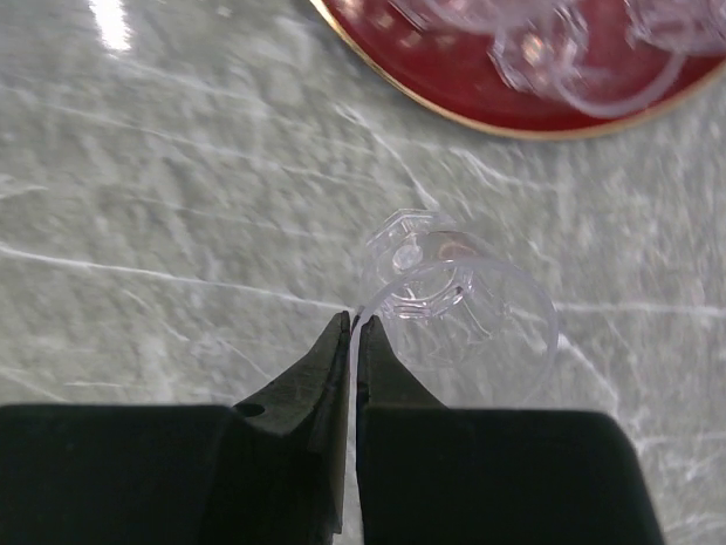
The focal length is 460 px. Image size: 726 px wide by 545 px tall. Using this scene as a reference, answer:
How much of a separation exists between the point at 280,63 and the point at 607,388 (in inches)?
12.37

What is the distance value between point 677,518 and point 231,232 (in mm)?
458

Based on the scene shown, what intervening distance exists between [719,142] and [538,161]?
123mm

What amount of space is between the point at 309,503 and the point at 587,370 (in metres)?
0.319

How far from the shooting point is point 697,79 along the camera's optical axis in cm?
23.8

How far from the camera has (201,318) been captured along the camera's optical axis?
27.2cm

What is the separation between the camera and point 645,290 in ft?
1.027

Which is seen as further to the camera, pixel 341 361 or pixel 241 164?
pixel 241 164

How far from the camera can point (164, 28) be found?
0.712ft

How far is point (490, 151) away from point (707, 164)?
0.149 meters

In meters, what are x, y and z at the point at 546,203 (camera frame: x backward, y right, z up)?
(-0.279, 0.112, 0.042)

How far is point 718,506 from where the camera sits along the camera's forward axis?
0.411 metres

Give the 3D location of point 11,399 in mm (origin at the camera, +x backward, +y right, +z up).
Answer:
(-273, -206, -74)

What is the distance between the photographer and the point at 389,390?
8.4 centimetres

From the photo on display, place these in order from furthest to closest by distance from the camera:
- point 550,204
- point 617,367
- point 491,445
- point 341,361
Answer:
point 617,367 → point 550,204 → point 341,361 → point 491,445

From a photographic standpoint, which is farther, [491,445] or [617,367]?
[617,367]

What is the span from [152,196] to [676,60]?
0.293m

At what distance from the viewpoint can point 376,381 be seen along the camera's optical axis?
0.089 m

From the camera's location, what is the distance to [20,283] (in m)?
0.250

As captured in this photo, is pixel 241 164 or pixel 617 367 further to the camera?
pixel 617 367

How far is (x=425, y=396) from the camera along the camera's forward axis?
0.272 feet

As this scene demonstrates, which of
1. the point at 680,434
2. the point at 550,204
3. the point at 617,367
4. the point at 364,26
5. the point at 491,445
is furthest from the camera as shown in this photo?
the point at 680,434

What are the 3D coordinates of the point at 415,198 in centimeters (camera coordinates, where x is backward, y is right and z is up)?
(-26.5, 3.0, 4.3)
